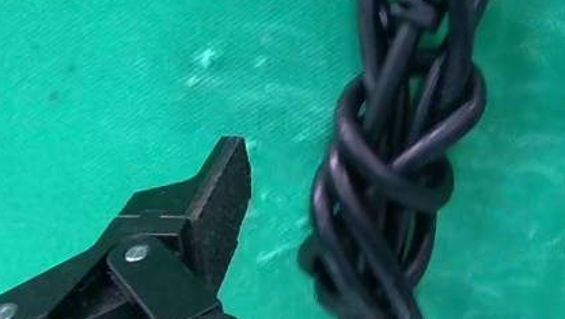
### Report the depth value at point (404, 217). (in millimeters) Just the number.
160

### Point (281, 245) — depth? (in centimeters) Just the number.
20.1

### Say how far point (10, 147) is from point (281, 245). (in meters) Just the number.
0.093

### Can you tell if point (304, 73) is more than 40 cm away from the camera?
no

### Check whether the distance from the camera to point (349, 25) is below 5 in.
no

